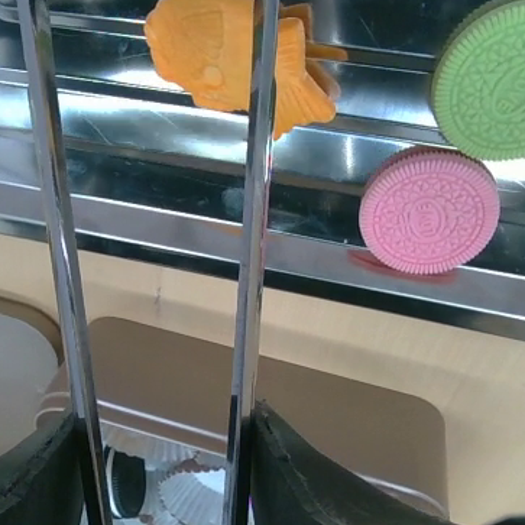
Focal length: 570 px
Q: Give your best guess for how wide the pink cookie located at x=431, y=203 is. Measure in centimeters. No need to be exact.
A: 4 cm
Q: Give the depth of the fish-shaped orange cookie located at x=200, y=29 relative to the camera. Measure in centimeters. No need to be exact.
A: 16 cm
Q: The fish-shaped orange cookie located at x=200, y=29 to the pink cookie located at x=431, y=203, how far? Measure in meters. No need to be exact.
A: 0.09 m
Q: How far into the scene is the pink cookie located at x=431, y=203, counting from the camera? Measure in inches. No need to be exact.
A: 7 in
